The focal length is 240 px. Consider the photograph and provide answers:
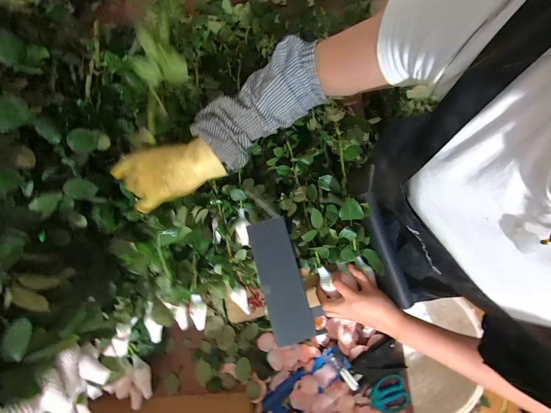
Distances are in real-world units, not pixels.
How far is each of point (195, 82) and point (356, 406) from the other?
874mm

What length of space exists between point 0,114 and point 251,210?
421 mm

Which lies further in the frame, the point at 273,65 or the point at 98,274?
the point at 98,274

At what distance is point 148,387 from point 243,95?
0.61 meters

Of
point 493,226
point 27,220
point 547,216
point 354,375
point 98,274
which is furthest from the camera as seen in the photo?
point 354,375

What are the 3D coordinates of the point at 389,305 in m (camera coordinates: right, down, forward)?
(0.199, 0.174, 0.428)

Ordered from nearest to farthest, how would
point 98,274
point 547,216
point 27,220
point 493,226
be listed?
point 547,216 < point 493,226 < point 27,220 < point 98,274

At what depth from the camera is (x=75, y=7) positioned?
2.495 feet

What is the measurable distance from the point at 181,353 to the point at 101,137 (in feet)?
1.69

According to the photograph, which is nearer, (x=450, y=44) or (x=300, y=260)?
(x=450, y=44)

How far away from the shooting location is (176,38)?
24.37 inches

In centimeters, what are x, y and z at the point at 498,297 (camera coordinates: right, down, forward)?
(21.1, 8.6, 23.1)

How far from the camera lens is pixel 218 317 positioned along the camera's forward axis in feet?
1.93

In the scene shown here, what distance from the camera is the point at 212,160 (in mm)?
404

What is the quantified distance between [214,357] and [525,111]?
67.7cm

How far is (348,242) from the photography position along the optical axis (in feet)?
1.63

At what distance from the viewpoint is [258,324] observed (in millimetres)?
572

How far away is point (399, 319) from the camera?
0.42 meters

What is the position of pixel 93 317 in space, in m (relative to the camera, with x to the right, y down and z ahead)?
(-0.280, 0.170, 0.376)

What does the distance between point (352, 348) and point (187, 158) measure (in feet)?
1.78

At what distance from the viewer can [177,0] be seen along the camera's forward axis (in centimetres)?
76.9

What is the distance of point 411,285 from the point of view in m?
0.49
